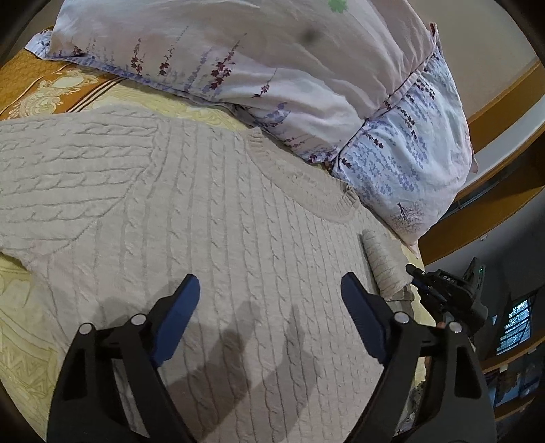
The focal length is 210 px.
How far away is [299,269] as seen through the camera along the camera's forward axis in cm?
18.9

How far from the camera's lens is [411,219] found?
39.4cm

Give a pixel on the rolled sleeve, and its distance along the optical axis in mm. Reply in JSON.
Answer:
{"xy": [383, 262], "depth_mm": 267}

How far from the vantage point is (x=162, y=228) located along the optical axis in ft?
0.40

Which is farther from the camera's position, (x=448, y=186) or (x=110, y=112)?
(x=448, y=186)

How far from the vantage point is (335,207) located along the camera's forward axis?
0.29 metres

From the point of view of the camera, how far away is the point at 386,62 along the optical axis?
0.19 metres

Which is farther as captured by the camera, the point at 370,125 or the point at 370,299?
the point at 370,125

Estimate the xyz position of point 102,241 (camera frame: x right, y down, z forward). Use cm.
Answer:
(-9.6, 1.1, 8.9)

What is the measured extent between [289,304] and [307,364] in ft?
0.18

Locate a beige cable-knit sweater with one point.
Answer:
(211, 211)

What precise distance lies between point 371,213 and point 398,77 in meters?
0.25

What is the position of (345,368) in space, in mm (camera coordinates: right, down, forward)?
(74, 145, 162)

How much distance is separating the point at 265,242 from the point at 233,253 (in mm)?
35

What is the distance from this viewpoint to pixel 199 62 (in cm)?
16.1

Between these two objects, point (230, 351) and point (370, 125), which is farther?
point (370, 125)

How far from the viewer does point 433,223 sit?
16.60 inches

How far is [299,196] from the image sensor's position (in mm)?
244

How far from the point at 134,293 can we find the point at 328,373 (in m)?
0.17
